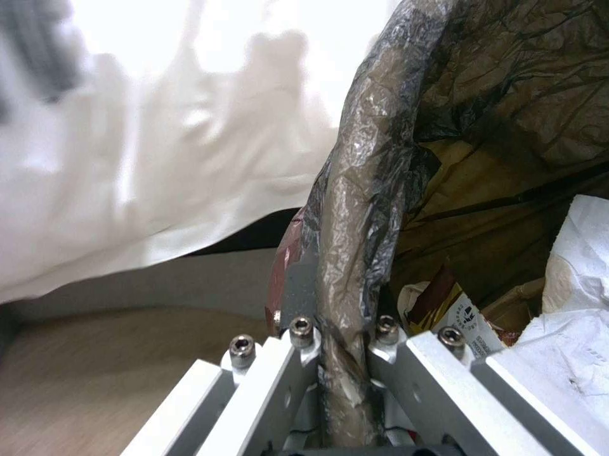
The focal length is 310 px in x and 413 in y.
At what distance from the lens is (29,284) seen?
371 mm

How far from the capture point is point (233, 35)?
0.918 ft

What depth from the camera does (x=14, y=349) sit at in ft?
1.79

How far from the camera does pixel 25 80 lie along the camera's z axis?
0.864ft

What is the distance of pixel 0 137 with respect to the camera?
0.28 metres

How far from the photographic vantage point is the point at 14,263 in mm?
337

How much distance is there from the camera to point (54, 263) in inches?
13.93
